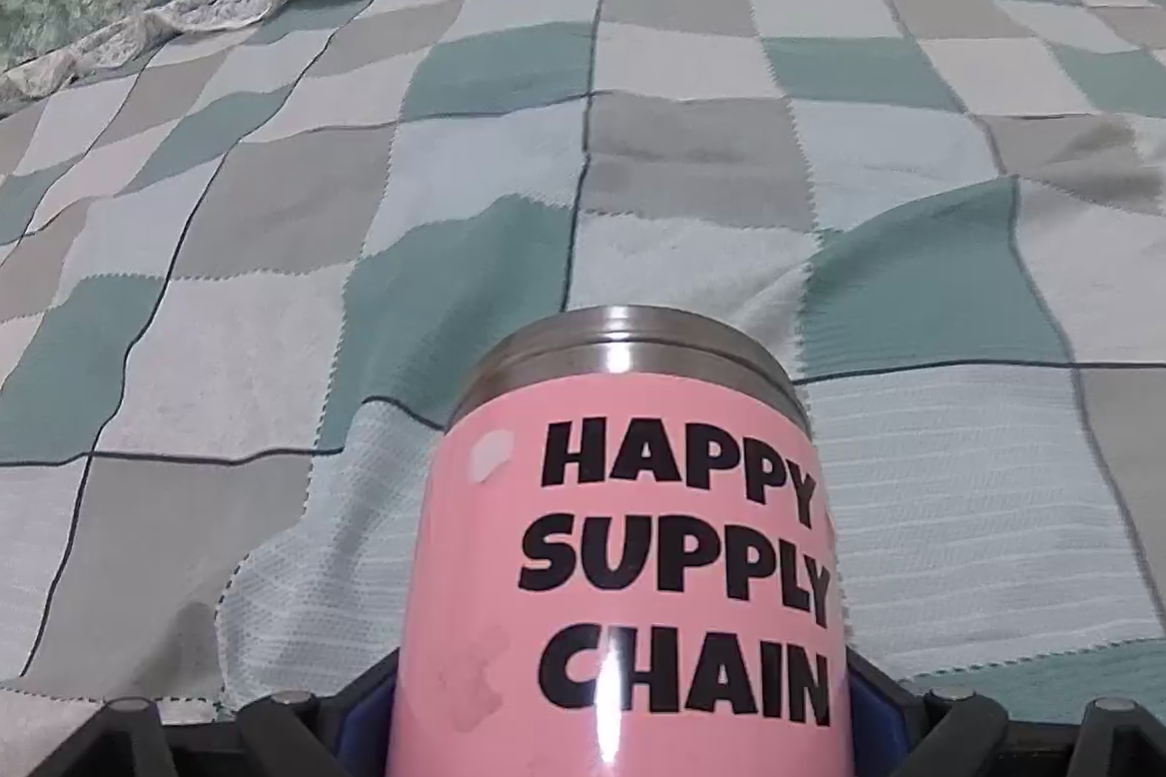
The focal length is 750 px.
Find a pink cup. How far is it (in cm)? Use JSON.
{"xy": [629, 608], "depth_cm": 10.6}
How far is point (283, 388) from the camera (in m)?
0.252
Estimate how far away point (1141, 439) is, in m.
0.215
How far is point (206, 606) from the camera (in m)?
0.183
